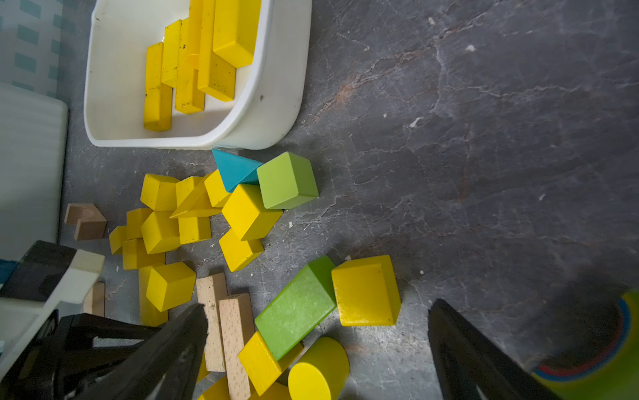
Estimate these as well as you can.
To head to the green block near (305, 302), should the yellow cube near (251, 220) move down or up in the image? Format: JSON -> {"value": "down"}
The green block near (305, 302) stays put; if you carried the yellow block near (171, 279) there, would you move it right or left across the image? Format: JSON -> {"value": "right"}
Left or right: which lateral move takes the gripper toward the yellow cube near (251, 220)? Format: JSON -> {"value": "left"}
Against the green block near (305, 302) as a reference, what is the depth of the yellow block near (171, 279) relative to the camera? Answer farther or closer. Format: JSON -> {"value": "farther"}
